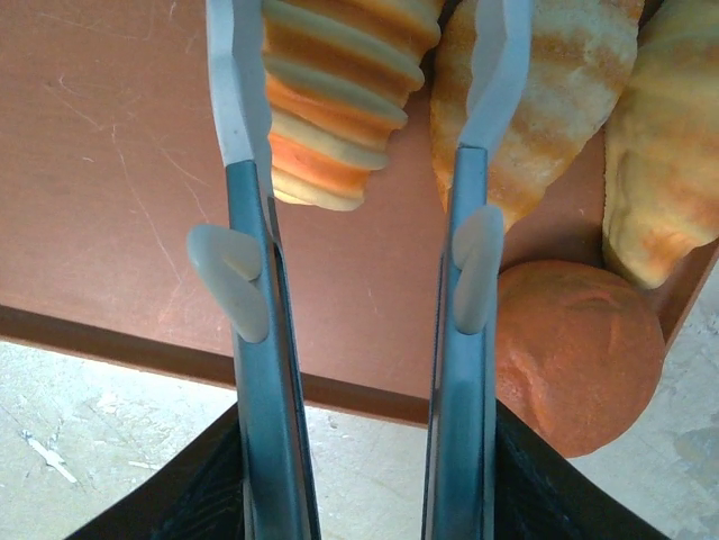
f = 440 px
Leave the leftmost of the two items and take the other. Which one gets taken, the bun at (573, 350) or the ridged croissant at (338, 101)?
the bun
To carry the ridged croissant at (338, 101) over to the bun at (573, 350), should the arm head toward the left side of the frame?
no
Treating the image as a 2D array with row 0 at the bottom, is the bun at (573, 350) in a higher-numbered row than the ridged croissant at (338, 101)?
no
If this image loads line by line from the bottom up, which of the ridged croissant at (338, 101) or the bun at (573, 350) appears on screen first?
the bun
